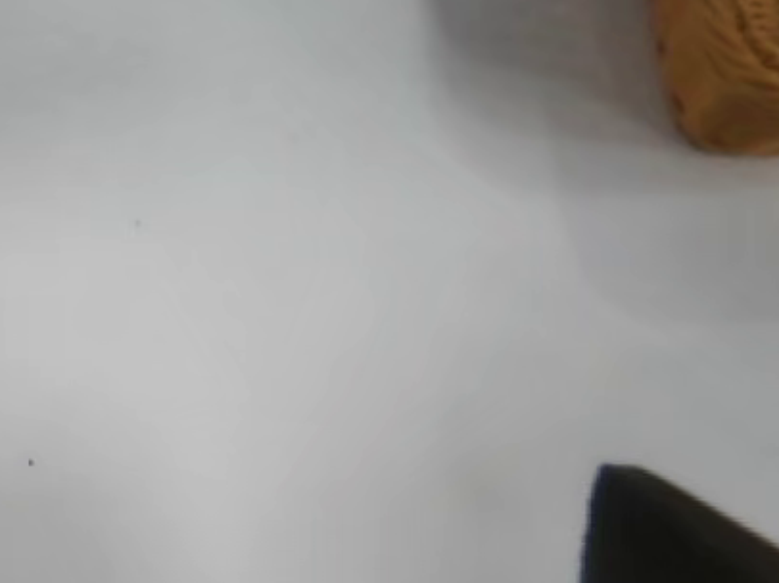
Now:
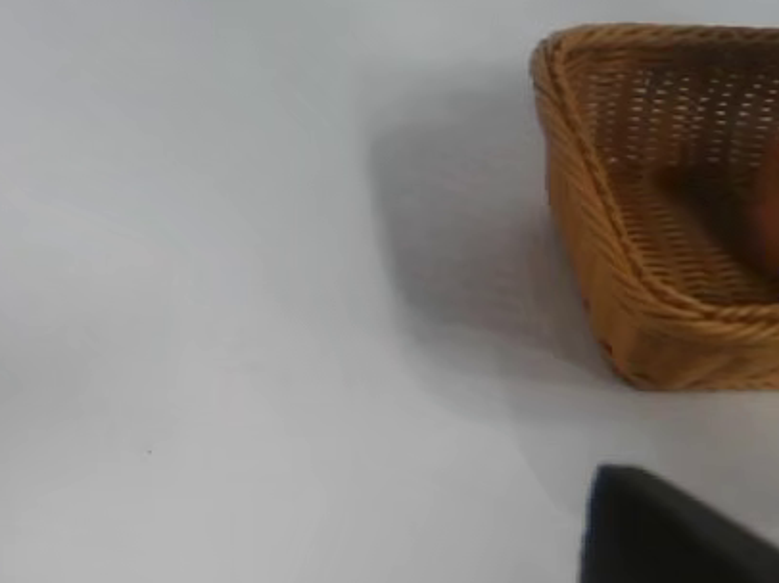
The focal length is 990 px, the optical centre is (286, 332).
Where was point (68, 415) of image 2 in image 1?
[48, 171]
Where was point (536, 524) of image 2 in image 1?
[573, 310]
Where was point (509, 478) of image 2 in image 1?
[547, 256]
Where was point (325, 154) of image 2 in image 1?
out of view
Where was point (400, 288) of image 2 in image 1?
[437, 17]
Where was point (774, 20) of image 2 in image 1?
out of view
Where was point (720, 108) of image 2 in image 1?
out of view
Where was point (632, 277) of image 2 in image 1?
[731, 31]
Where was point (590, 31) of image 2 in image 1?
out of view
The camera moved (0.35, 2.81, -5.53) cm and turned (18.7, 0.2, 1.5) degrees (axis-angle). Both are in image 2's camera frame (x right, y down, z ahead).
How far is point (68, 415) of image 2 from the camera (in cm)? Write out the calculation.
In image 1: (48, 171)
Lens distortion: small
Without the rotation = (48, 171) rotated by (-18.7, -0.2, -1.5) degrees = (44, 503)
Shift in y = 503 − 415 = 88 px
Pixels from centre = 503 − 332 = 171 px
Depth = (focal length × move down − pixels from centre × move ahead) / shift = (990 × 2.81 − 171 × (-5.53)) / 88 = (2781.9 − (-945.63)) / 88 = 3727.53 / 88 = 42.4 cm
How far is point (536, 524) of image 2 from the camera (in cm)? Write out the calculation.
In image 1: (573, 310)
Lens distortion: small
Without the rotation = (573, 310) rotated by (-18.7, -0.2, -1.5) degrees = (586, 635)
Shift in y = 635 − 524 = 111 px
Pixels from centre = 635 − 332 = 303 px
Depth = (focal length × move down − pixels from centre × move ahead) / shift = (990 × 2.81 − 303 × (-5.53)) / 111 = (2781.9 − (-1675.59)) / 111 = 4457.49 / 111 = 40.2 cm
